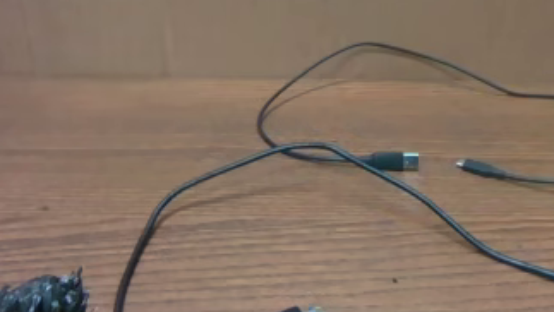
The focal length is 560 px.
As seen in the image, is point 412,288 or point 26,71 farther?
point 26,71

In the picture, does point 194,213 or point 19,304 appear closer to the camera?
point 19,304

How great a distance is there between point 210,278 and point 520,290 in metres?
0.194

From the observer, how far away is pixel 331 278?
14.18 inches

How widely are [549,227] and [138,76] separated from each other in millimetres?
463

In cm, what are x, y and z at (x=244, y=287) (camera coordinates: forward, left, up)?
(35.9, 1.8, -8.0)

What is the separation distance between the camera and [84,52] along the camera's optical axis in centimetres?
64.5

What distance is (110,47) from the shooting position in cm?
63.9

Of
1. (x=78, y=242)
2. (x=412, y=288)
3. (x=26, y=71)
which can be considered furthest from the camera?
(x=26, y=71)

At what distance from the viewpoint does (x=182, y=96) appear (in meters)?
0.601

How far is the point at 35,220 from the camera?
0.432m

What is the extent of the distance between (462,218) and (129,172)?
0.268m

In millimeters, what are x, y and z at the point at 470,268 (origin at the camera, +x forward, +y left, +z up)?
(358, -127, -74)

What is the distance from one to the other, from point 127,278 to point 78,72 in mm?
360

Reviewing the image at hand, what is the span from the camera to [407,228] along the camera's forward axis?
1.299 feet

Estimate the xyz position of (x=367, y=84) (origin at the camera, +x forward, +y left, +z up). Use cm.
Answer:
(61.0, -10.2, 7.9)

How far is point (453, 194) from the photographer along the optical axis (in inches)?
16.80

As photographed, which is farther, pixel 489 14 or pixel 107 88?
pixel 107 88

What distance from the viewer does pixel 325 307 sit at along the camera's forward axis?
34.0cm

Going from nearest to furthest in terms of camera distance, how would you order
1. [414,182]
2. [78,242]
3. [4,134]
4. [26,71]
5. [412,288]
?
[412,288] → [78,242] → [414,182] → [4,134] → [26,71]

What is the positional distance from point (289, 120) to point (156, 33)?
7.55 inches

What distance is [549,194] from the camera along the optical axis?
419mm

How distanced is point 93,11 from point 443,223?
17.27 inches
